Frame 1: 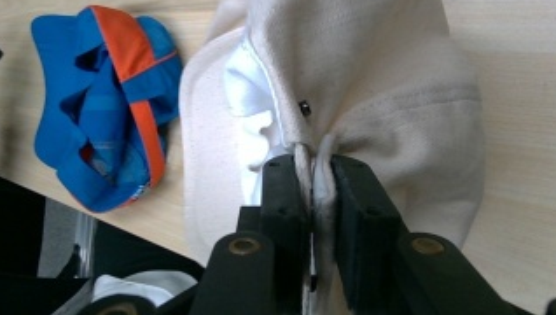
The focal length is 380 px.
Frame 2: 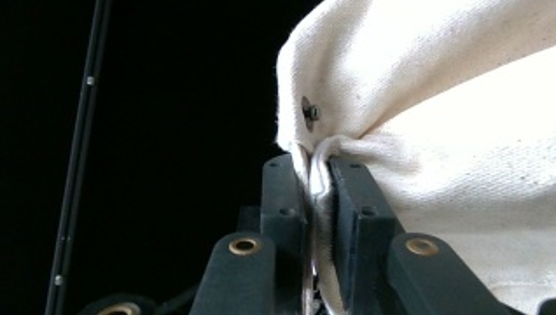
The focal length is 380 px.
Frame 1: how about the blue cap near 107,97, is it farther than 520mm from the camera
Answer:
No.
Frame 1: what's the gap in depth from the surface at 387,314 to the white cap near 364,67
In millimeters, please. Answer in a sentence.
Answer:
Behind the surface at 387,314, at a greater camera distance, sits the white cap near 364,67, by 46mm.
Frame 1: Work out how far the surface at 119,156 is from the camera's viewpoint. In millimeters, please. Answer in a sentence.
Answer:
From where the picture was taken, the surface at 119,156 is about 378mm away.
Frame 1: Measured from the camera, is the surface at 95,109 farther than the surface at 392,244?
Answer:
Yes.
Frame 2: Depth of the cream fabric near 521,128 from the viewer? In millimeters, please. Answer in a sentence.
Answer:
Relative to the camera, the cream fabric near 521,128 sits at a depth of 124mm.
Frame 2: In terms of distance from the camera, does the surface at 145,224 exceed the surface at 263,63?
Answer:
No.
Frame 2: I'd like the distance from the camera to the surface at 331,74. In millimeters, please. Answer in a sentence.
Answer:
Looking through the camera, the surface at 331,74 is about 126mm away.
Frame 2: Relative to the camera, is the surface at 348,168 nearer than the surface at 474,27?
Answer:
Yes.
